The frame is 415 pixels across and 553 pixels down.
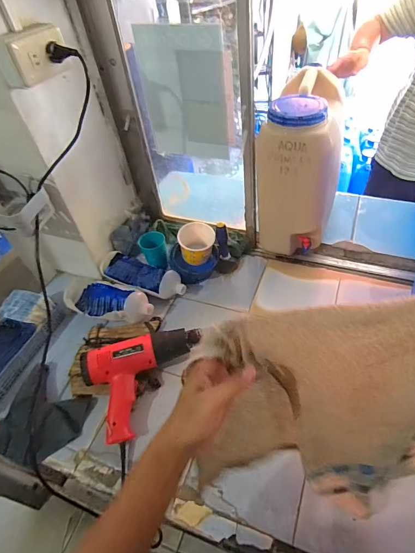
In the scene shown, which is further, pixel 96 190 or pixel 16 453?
pixel 96 190

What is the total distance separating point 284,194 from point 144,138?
15.48 inches

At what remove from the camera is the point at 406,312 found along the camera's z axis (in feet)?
1.13

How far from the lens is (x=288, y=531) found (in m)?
0.57

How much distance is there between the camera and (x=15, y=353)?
83.1 centimetres

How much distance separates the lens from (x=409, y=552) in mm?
534

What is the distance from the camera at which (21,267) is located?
1098mm

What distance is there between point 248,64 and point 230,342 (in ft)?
1.83

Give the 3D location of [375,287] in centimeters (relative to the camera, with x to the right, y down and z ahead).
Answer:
(43.7, 2.5, 86.0)

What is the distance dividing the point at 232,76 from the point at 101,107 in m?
0.33

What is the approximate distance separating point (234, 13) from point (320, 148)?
0.982ft

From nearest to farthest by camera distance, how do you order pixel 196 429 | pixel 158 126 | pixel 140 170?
1. pixel 196 429
2. pixel 158 126
3. pixel 140 170

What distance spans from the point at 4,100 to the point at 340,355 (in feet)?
2.33

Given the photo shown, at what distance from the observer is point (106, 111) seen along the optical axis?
2.748ft

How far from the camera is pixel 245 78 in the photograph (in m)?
0.67

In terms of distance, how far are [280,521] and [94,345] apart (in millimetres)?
516

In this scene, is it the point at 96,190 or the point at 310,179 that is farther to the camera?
the point at 96,190

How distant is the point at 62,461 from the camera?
69.4 centimetres

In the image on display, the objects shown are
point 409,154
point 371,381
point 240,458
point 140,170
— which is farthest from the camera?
point 409,154

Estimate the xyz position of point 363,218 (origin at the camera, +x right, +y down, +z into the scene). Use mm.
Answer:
(486, -184, 1020)

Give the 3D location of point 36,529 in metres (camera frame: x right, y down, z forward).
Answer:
(-0.614, 0.912, 1.363)

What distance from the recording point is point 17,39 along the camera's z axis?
56.4 cm

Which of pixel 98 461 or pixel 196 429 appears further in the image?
pixel 98 461
